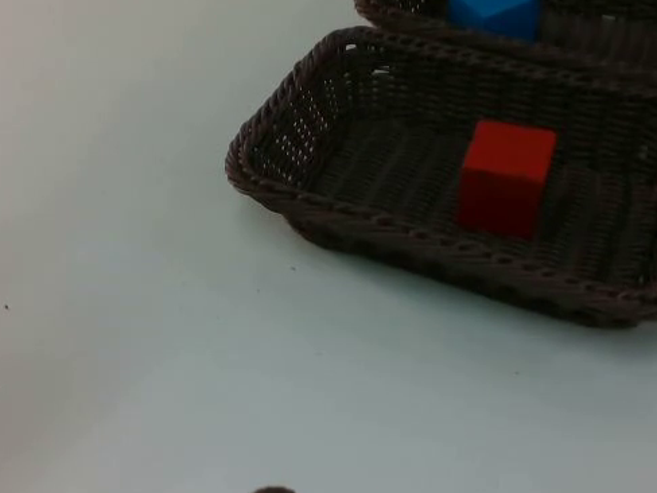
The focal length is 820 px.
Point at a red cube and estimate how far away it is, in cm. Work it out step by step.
Position in the image: (506, 175)
Endpoints: (490, 233), (515, 125)
Size in pixels = √((515 - 490)² + (233 - 125)²) = 111 px
Actual size ≈ 6.8 cm
Depth = focal length × actual size / size in pixels = 820 × 6.8 / 111 = 50.2 cm
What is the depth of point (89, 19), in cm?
73.8
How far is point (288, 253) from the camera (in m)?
0.54
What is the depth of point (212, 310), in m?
0.51
